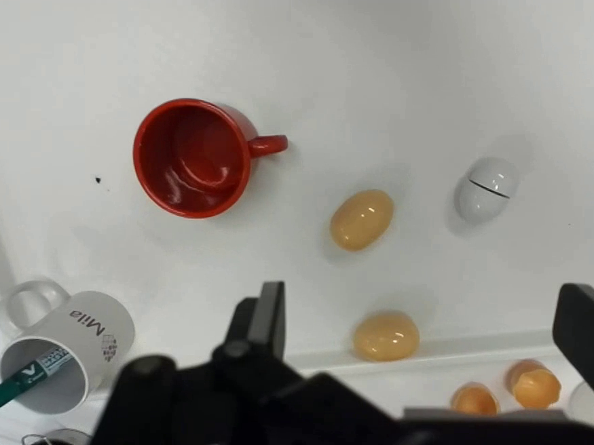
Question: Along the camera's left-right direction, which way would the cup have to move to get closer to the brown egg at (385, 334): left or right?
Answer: Right

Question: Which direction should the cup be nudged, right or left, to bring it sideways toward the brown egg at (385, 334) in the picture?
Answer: Right

